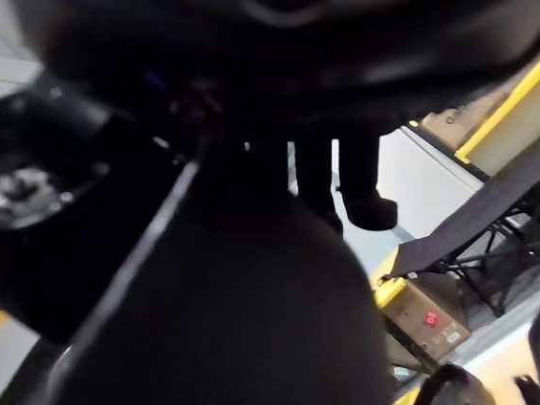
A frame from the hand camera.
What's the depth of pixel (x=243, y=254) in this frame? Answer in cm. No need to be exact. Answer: Its depth is about 6 cm.
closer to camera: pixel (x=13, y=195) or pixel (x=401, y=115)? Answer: Pixel (x=13, y=195) is nearer.
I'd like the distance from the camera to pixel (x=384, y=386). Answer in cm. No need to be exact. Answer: 6 cm from the camera.
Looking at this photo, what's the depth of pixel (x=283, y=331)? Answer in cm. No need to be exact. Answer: 5 cm or so.
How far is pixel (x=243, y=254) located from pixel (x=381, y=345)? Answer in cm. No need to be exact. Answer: About 4 cm, straight-line.
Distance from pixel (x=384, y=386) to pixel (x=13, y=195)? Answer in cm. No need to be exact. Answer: The distance is about 8 cm.
